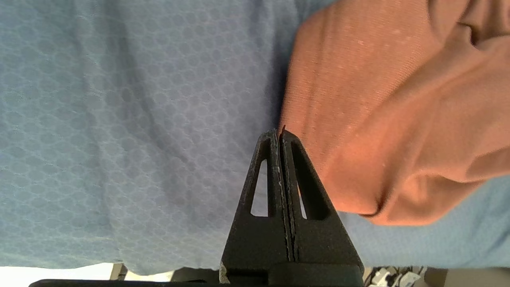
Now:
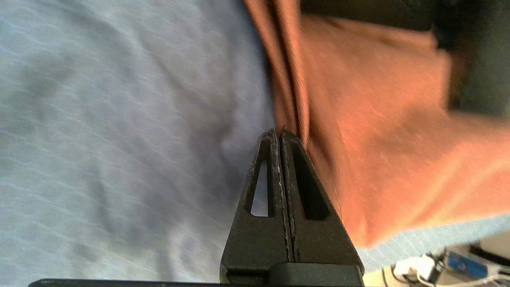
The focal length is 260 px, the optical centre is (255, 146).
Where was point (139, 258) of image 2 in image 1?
hidden
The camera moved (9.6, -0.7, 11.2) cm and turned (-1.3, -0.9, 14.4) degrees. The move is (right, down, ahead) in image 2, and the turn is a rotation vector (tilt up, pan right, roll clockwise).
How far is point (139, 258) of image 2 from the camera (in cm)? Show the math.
Match in image 1: hidden, so can't triangulate
Depth ≈ 11.9 cm
